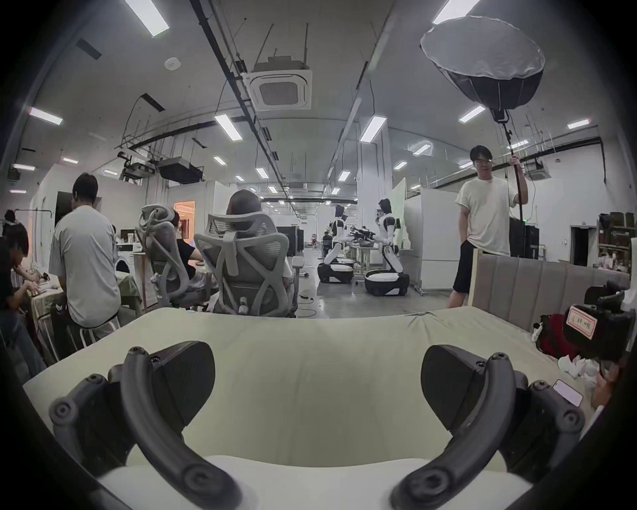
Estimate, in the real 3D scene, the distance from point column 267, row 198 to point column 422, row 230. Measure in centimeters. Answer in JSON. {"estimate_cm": 595.9}
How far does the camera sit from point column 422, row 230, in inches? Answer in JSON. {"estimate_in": 110.7}
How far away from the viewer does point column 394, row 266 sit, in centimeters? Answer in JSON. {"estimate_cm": 287.2}
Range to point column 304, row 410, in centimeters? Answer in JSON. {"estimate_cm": 35.6}
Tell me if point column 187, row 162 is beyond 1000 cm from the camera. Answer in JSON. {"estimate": false}
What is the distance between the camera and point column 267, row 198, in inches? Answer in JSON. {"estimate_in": 278.6}
